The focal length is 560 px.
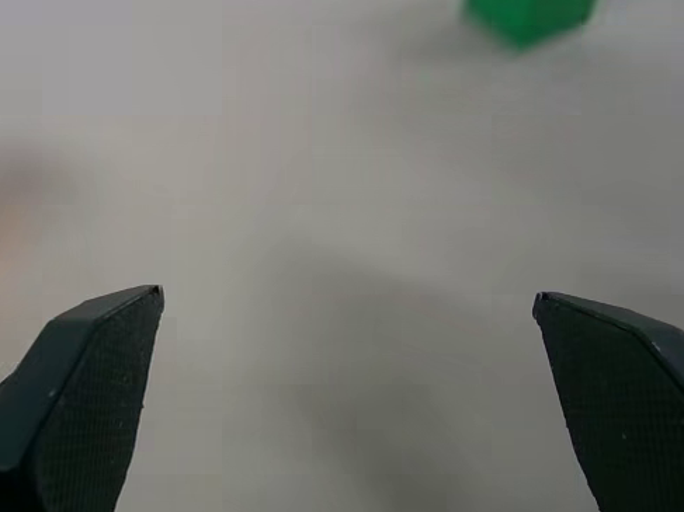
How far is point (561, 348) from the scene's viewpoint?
95 millimetres

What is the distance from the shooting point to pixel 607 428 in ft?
0.264

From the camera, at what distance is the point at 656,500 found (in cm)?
6.9

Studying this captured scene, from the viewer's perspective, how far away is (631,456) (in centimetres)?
7.4

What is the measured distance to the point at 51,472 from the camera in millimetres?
58

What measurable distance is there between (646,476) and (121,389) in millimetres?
72

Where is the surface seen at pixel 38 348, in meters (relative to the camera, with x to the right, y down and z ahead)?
(-0.039, 0.012, 0.068)

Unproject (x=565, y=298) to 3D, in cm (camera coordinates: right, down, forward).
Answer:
(3.9, 0.7, 9.8)

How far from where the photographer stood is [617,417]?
7.8cm

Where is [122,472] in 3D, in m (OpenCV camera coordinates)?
(-0.032, 0.032, 0.079)

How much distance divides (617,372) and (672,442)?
0.042 ft

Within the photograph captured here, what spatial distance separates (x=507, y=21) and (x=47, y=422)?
8.08 inches

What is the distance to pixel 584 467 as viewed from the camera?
3.36 inches

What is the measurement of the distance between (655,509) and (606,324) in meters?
0.025

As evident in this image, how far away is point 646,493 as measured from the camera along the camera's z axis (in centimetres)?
7.1

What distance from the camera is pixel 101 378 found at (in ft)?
0.232
